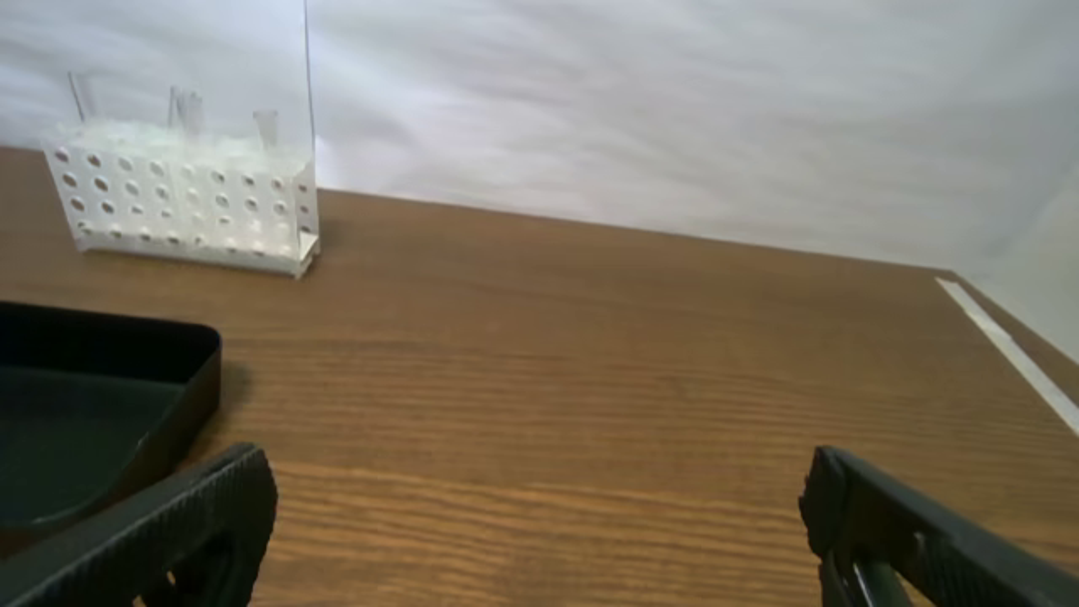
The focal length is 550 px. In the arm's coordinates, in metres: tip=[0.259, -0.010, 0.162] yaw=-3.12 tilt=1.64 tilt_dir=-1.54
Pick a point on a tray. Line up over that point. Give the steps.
Tray: pixel (93, 405)
Where the gripper would land: below the picture
Offset right in the picture ~ -0.240 m
Offset up in the picture ~ 0.150 m
Picture right, in the arm's axes = (cos(yaw), sin(yaw)) = (cos(-3.12), sin(-3.12)) = (-1.000, -0.022)
Picture up, in the arm's axes = (-sin(yaw), cos(yaw)) = (0.022, -1.000)
Move = offset right * picture right + offset up * picture up = -0.240 * (-1.000, -0.022) + 0.150 * (0.022, -1.000) = (0.243, -0.145) m
Goal = tip + move = (0.259, -0.010) + (0.243, -0.145) = (0.502, -0.155) m
Length of the move = sqrt(0.243**2 + (-0.145)**2) = 0.283 m
Lined up already (within 0.02 m)? 0.283 >= 0.02, so no
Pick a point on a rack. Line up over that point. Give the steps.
Rack: pixel (182, 193)
Where the gripper would land: below the picture
Offset right in the picture ~ -0.277 m
Offset up in the picture ~ 0.311 m
Picture right, in the arm's axes = (cos(yaw), sin(yaw)) = (cos(-3.12), sin(-3.12)) = (-1.000, -0.022)
Picture up, in the arm's axes = (-sin(yaw), cos(yaw)) = (0.022, -1.000)
Move = offset right * picture right + offset up * picture up = -0.277 * (-1.000, -0.022) + 0.311 * (0.022, -1.000) = (0.284, -0.305) m
Goal = tip + move = (0.259, -0.010) + (0.284, -0.305) = (0.543, -0.315) m
Length of the move = sqrt(0.284**2 + (-0.305)**2) = 0.417 m
Lined up already (within 0.02 m)? 0.417 >= 0.02, so no
